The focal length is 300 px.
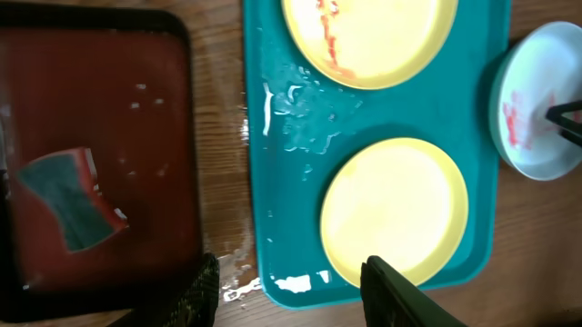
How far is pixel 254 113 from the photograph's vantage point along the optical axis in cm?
30.9

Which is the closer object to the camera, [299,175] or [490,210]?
[299,175]

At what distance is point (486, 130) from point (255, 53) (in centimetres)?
29.9

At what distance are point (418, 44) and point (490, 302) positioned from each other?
369 mm

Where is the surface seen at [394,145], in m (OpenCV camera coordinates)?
(0.118, -0.022, 0.344)

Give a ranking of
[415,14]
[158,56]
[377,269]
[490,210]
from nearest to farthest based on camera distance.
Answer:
[377,269], [158,56], [415,14], [490,210]

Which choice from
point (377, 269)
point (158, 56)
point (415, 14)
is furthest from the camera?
point (415, 14)

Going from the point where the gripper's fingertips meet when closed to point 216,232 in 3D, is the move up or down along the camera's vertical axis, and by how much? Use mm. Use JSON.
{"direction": "down", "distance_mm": 41}

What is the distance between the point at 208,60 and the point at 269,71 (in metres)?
0.062

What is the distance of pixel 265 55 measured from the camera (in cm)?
30.6

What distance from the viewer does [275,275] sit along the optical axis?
0.345m

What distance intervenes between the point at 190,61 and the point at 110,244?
0.668ft

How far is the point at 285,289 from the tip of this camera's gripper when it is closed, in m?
0.280

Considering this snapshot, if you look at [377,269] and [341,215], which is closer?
[377,269]

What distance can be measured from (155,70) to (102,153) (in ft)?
0.316

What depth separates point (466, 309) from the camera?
0.410 m

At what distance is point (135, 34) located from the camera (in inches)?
10.88

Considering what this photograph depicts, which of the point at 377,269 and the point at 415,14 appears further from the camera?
the point at 415,14

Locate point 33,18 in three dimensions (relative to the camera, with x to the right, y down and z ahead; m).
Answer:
(-0.223, -0.125, 0.252)

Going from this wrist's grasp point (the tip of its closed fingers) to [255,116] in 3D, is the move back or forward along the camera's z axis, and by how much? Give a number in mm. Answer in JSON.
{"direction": "forward", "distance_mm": 216}

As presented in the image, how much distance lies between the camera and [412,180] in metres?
0.360

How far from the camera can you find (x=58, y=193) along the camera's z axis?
262 mm

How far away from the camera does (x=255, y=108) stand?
30.9 centimetres

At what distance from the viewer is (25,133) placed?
27.1 cm

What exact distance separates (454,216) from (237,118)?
297mm

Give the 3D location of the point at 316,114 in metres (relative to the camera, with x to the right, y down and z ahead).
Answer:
(0.027, -0.054, 0.326)

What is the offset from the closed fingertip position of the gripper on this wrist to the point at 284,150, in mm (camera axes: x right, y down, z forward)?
(-8, -49, 229)
